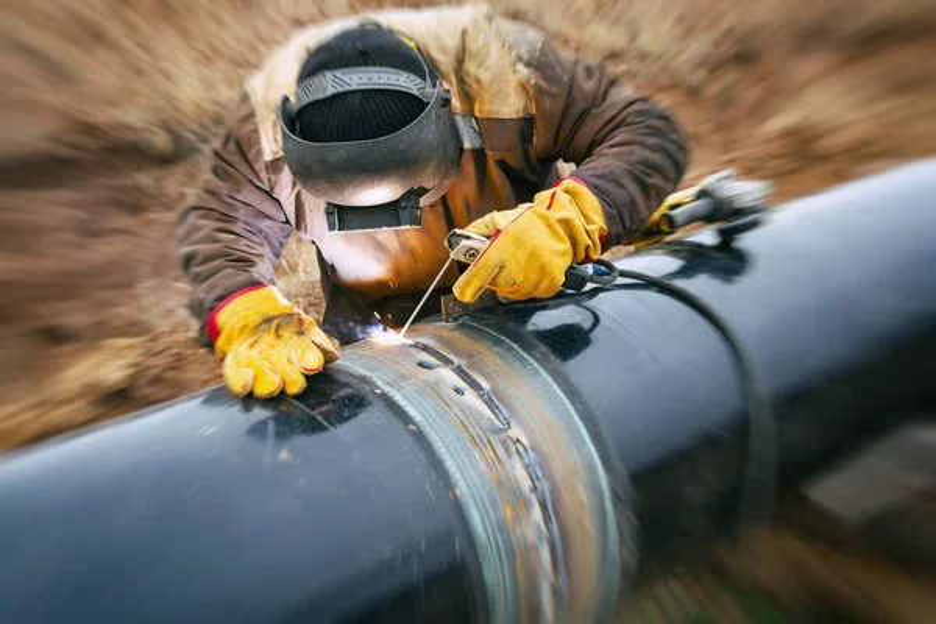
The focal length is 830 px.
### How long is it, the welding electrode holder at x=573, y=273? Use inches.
About 8.8 in

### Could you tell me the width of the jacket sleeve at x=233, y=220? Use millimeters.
About 187 mm

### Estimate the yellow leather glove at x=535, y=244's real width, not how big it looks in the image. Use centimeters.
About 11.5 cm

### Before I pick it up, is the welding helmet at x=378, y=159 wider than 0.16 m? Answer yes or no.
Yes

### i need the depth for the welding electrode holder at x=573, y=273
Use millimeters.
About 1070 mm

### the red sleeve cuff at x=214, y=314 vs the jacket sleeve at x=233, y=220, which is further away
The jacket sleeve

